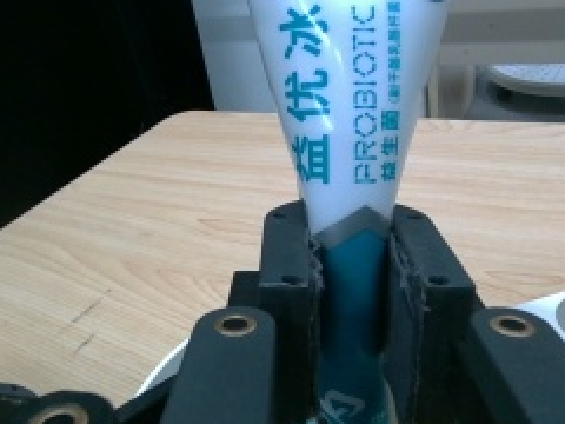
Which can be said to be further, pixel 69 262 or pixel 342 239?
pixel 69 262

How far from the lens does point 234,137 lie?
477mm

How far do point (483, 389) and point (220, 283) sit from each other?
244 millimetres

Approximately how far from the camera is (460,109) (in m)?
1.653

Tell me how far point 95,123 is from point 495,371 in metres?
1.519

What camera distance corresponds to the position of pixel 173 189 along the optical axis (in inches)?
16.17

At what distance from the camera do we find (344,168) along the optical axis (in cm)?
8.8

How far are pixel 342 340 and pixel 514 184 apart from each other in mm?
277

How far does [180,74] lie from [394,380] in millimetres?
1513

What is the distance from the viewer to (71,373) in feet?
0.866

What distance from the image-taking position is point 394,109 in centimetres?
8.6

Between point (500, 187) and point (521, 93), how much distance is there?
5.582 ft

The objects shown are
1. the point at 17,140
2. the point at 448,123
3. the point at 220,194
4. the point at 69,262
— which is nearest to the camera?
the point at 69,262

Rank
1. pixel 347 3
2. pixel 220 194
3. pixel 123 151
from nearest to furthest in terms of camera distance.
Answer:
pixel 347 3 < pixel 220 194 < pixel 123 151

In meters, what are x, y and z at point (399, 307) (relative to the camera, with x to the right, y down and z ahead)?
(0.020, 0.016, 0.085)

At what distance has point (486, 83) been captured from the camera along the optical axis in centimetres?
190.9

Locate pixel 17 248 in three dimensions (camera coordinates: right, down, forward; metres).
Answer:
(-0.193, 0.027, 0.378)

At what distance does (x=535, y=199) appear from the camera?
311mm

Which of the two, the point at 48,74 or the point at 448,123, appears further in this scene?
the point at 48,74

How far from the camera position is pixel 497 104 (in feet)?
5.779

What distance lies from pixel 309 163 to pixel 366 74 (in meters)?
0.018

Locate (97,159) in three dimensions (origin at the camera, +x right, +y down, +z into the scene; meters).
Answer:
(-0.530, -0.153, 1.488)

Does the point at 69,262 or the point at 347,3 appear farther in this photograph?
the point at 69,262
